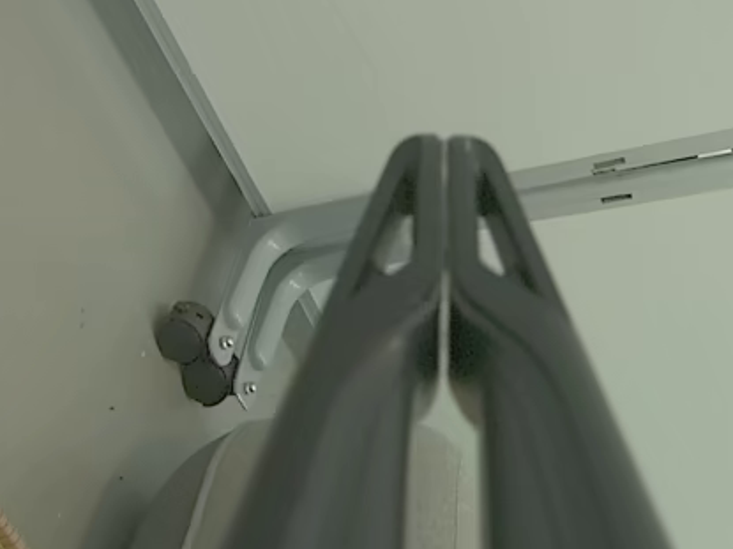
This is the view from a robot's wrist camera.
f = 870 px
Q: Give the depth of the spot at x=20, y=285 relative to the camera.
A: roughly 76.2 cm
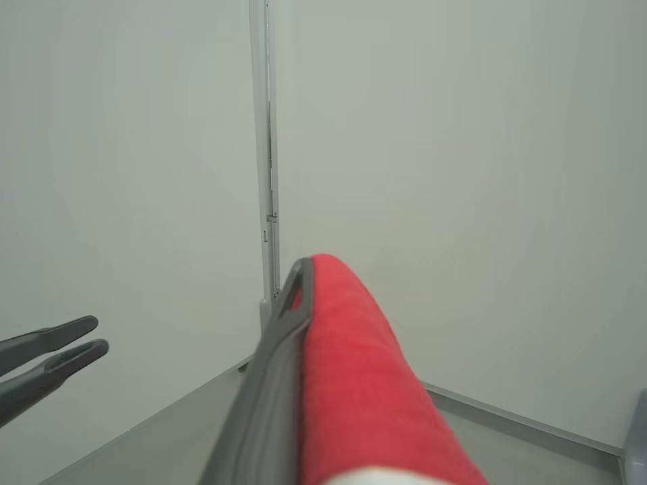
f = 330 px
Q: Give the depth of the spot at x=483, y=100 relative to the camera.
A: roughly 71.4 cm
